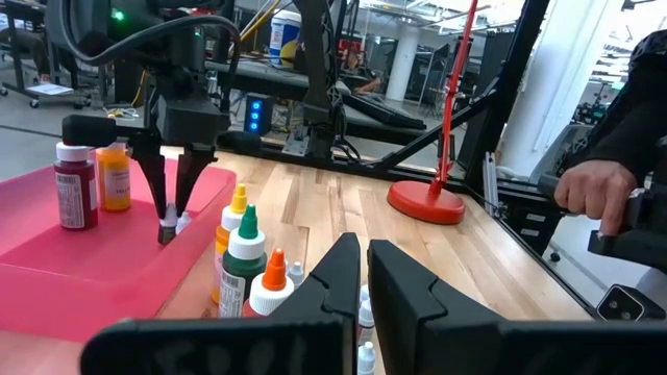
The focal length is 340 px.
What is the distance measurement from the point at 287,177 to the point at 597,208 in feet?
1.59

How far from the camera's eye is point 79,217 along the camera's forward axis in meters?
0.39

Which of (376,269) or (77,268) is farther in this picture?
(77,268)

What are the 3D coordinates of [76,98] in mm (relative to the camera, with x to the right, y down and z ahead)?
(-2640, -934, 3389)

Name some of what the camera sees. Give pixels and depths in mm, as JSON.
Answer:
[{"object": "orange bottle", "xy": [115, 178], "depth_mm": 427}, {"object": "red bottle", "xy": [76, 188], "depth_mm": 376}]

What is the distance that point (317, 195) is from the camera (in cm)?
61.2

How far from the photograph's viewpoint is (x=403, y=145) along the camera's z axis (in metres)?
1.01

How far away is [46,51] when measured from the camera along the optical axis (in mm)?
3396

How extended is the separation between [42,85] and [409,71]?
4.02 metres

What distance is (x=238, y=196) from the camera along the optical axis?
0.950ft

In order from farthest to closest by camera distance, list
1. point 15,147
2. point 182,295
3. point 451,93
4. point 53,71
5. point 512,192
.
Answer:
point 53,71 > point 15,147 > point 512,192 > point 451,93 > point 182,295

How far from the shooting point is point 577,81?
128.39 inches

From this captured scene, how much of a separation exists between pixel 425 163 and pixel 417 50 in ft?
12.41

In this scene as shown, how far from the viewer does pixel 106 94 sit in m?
3.50

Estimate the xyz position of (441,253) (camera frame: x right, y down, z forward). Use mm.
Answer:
(156, 94, 500)

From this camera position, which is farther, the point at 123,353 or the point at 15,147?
the point at 15,147

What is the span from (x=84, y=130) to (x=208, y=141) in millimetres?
129

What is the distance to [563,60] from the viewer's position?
3256 millimetres
